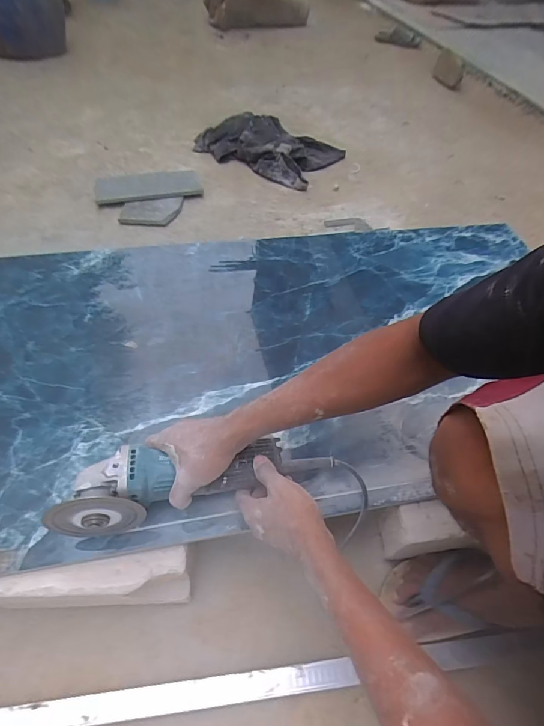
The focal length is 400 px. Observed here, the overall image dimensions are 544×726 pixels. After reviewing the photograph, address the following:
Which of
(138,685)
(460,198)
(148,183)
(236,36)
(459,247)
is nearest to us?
(138,685)

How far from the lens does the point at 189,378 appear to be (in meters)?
0.627

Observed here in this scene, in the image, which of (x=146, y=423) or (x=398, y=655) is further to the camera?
(x=146, y=423)

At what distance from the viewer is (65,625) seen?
0.517 m

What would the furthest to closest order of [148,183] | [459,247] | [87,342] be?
[148,183]
[459,247]
[87,342]

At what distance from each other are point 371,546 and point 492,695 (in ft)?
0.684

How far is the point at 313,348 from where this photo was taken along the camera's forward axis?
26.80 inches

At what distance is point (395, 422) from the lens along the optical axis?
599mm

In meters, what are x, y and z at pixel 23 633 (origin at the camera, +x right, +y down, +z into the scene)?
(-0.320, 0.348, 0.509)

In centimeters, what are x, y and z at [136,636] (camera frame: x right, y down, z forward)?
(-17.5, 35.3, 50.9)

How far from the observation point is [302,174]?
1273 mm

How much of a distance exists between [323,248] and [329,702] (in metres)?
0.761

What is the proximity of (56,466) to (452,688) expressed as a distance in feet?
1.631

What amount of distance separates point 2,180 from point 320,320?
3.546ft

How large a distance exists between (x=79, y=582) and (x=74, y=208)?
3.238 ft

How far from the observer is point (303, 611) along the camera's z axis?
53.9 cm

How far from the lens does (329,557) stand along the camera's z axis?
1.223ft

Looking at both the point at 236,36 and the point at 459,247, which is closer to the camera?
the point at 459,247

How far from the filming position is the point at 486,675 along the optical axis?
493mm

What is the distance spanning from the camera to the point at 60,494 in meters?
0.509

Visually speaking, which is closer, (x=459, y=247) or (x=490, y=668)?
(x=490, y=668)

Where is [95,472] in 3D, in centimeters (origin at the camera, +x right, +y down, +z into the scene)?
(-20.2, 12.4, 45.1)
